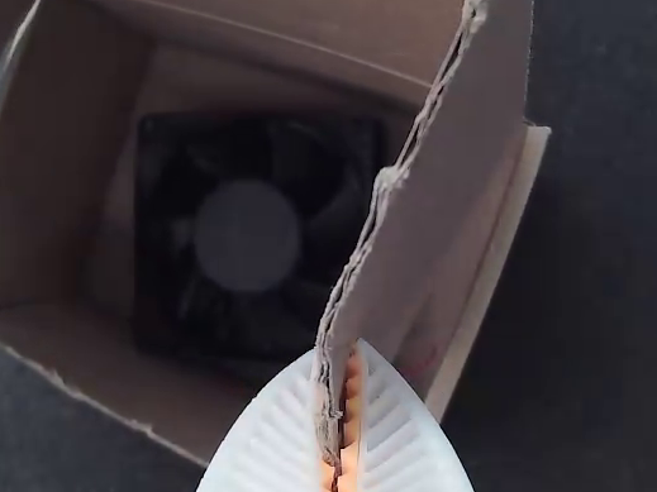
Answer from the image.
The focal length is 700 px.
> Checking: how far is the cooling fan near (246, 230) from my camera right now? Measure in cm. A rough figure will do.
25
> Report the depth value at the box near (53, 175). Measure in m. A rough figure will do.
0.25
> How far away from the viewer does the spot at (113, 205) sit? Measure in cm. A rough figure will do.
29
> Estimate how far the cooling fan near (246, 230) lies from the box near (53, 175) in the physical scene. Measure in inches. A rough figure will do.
3
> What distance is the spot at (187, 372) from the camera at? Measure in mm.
264
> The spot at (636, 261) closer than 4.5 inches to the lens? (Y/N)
N.
